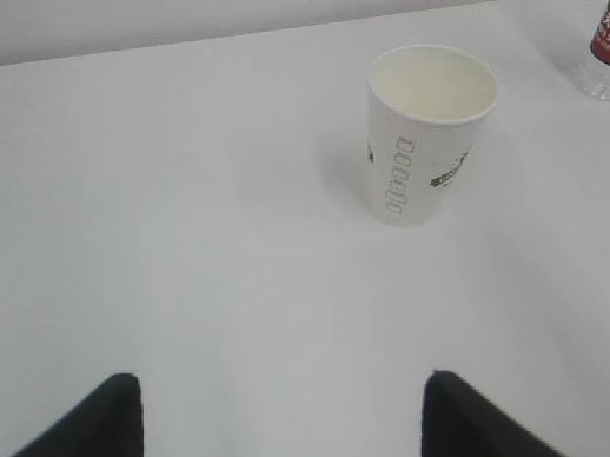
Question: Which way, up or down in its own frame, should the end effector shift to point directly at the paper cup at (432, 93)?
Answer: Up

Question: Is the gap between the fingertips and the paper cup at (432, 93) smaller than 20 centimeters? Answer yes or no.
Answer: No

